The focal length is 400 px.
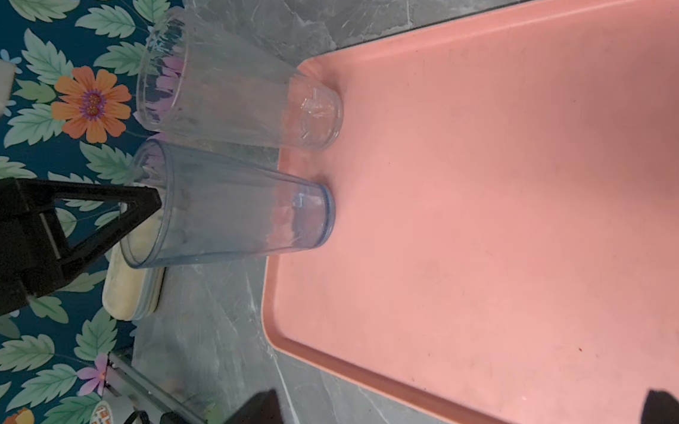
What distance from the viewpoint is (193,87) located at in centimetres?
30.2

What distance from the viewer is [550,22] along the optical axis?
0.24 m

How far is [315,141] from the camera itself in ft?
1.29

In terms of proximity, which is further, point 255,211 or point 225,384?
point 225,384

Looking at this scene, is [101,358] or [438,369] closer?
[438,369]

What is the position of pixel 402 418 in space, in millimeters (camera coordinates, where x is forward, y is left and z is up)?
(317, -52, -149)

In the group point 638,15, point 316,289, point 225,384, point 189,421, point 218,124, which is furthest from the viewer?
point 189,421

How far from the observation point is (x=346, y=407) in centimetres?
36.4

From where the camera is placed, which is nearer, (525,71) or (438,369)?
(525,71)

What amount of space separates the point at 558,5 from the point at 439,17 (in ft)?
0.35

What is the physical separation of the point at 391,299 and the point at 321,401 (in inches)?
4.81

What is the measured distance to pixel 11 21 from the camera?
65.8 centimetres

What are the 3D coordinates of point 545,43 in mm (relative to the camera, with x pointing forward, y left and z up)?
(242, -139, 108)

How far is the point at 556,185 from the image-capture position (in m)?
0.23

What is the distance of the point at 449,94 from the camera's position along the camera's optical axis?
301 millimetres

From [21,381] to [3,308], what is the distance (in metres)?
0.53

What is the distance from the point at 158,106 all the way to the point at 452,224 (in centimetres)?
23.3

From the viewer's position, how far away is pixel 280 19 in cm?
49.7

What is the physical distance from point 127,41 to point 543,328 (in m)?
0.74

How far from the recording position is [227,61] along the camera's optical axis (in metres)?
0.32

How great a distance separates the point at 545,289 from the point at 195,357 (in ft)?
1.53

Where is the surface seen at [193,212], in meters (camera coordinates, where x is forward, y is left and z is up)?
(0.305, 0.091, 0.001)

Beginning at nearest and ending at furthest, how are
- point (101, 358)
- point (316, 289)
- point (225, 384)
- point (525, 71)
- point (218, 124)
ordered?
point (525, 71) → point (218, 124) → point (316, 289) → point (225, 384) → point (101, 358)
